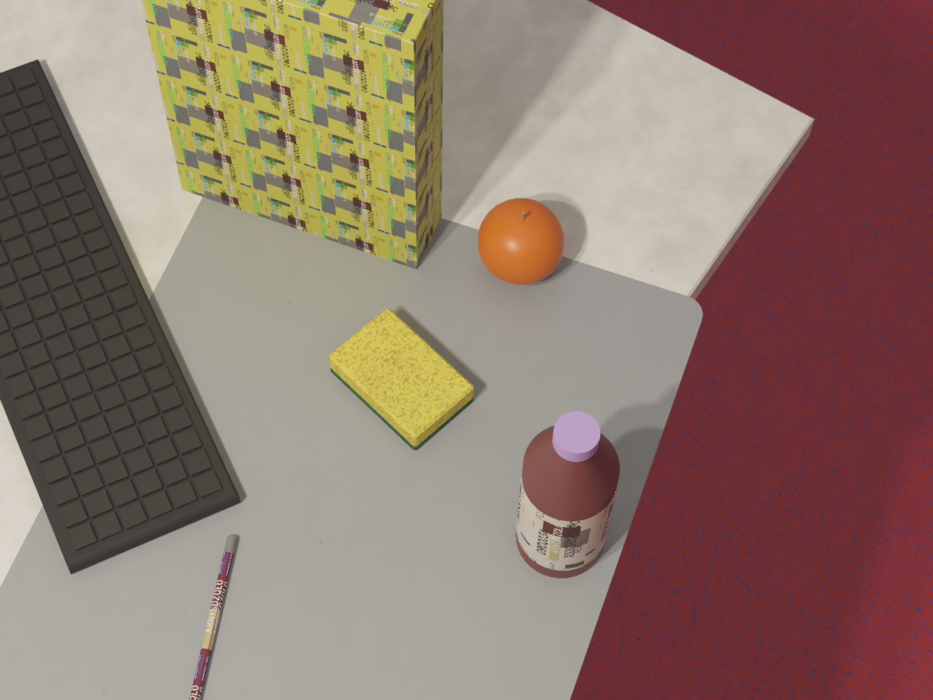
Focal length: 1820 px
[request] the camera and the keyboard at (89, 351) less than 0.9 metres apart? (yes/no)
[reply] no
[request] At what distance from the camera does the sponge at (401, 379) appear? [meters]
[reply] 1.35 metres
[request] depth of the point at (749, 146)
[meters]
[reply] 1.48 metres
